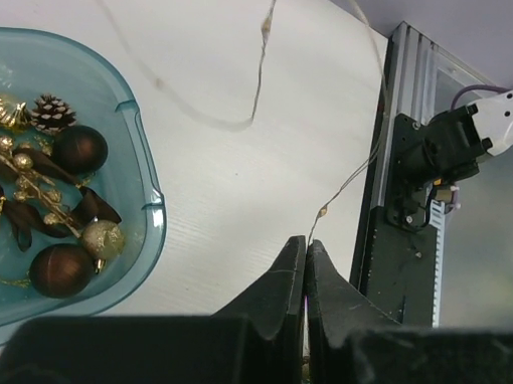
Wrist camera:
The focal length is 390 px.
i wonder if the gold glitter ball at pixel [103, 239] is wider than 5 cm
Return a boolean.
False
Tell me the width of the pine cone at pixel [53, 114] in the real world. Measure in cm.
roughly 3.5 cm
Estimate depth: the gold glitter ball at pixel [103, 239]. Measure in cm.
Looks like 35.7 cm.
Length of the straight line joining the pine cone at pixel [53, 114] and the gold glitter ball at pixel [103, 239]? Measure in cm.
It's about 13.2 cm.
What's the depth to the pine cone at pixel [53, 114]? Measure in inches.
It's about 14.7 in away.
